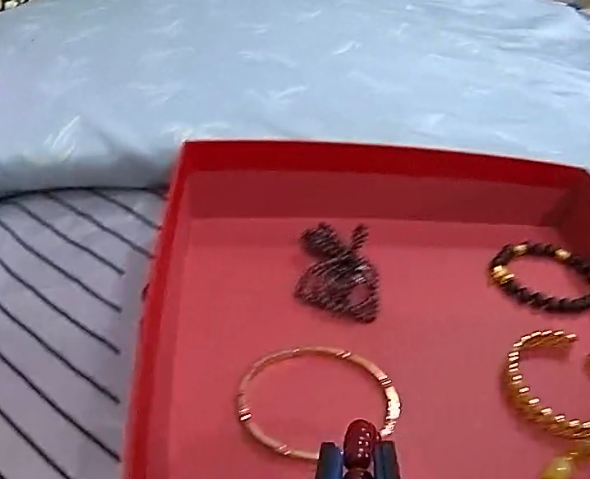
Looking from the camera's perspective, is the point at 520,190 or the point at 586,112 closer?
the point at 520,190

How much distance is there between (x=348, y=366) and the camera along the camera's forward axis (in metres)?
0.205

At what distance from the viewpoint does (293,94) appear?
1.134 ft

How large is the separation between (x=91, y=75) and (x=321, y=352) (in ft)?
0.935

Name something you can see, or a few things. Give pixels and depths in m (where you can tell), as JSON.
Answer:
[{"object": "pale blue pillow", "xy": [357, 55], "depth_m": 0.431}, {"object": "thin rose-gold bangle", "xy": [266, 392]}]

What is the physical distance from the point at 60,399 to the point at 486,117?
33.2 cm

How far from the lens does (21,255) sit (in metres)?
0.251

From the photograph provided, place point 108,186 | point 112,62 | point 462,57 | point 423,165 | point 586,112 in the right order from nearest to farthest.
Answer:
point 423,165, point 108,186, point 112,62, point 586,112, point 462,57

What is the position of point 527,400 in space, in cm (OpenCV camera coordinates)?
(9.6, 6.5, 18.7)

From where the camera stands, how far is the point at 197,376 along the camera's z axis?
0.643ft

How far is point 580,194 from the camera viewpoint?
0.916 feet

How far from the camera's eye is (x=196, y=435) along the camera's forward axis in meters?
0.175

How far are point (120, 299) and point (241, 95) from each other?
0.556 ft

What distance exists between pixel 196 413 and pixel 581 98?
48.1 centimetres

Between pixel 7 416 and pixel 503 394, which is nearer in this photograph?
pixel 7 416

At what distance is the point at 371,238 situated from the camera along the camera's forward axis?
0.274 m

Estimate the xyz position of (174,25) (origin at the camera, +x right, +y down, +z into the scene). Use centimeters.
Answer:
(-12.5, -22.1, 47.5)

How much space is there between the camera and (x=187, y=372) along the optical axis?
197 mm
